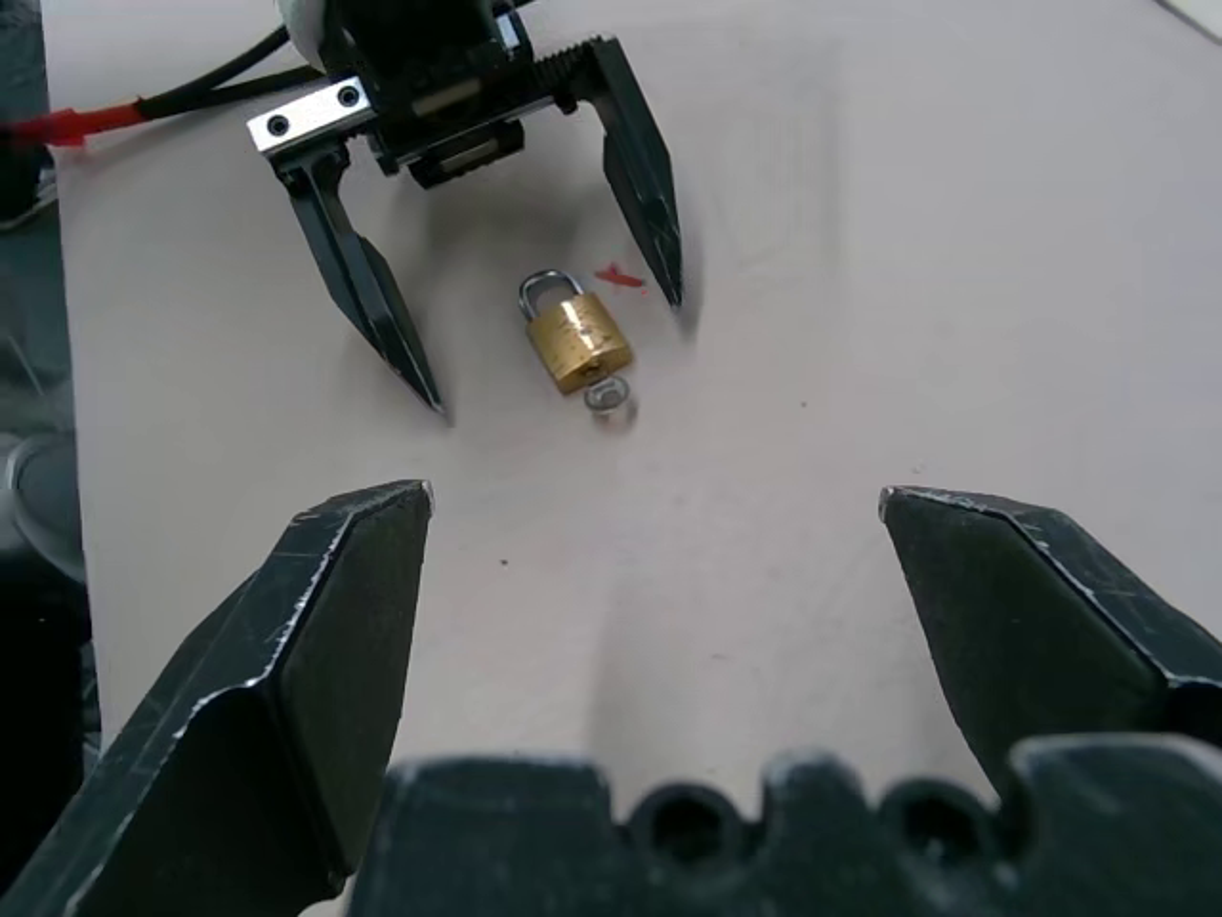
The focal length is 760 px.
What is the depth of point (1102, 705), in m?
0.063
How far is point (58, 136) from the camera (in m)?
0.272
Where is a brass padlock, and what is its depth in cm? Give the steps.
Location: (579, 342)
Endpoints: (535, 346), (602, 306)
Size in the image = sqrt((602 - 535)^2 + (346 - 306)^2) = 78 px
Actual size: about 2.2 cm
Depth = focal length * actual size / size in the image = 760 * 2.2 / 78 = 21.4 cm
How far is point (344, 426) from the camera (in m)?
0.207
